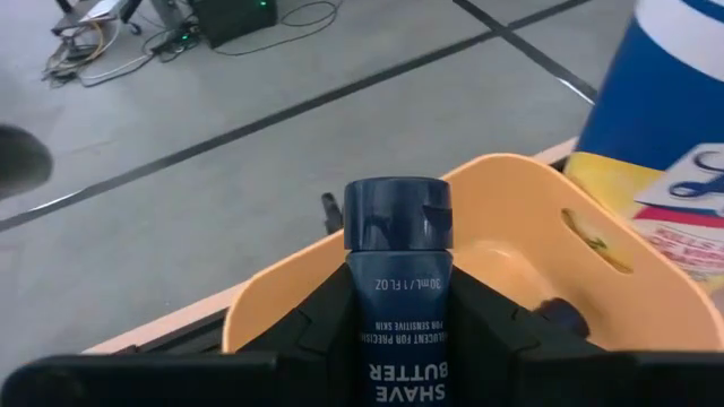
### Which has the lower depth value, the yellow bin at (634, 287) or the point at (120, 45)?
yellow bin at (634, 287)

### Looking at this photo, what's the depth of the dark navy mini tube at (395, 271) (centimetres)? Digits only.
8

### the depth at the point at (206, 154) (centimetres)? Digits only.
171

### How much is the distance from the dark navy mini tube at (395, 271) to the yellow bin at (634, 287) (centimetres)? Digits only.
17

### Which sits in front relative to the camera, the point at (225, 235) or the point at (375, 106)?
point at (225, 235)

